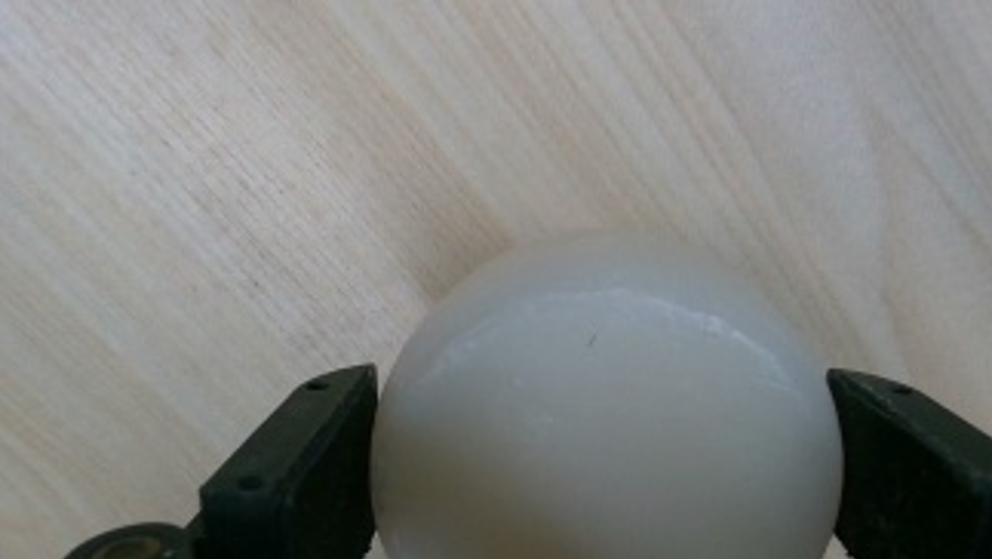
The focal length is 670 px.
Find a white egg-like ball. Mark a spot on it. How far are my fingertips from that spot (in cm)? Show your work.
Where the fingertips would meet: at (592, 407), depth ≈ 11.2 cm
White egg-like ball: at (609, 456), depth ≈ 7.5 cm
Ahead = object depth − fingertip depth = 7.5 − 11.2 = -3.7 cm
Right of the fingertips ≈ -0.1 cm
Down from the fingertips ≈ 0.3 cm
Straight-line distance = √(ahead² + right² + down²) = √((-3.7)² + (-0.1)² + 0.3²) = 3.7 cm
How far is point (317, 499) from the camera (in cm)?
7.3
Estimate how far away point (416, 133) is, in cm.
12.9
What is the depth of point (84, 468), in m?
0.15
